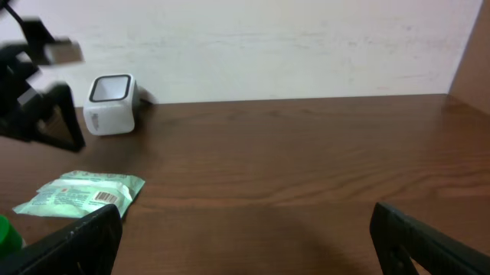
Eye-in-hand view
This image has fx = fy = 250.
the pale green packet left/right from fingers ... left 7.9 inches
the pale green packet offset from the fingertips along pointing direction ... 7.2 inches
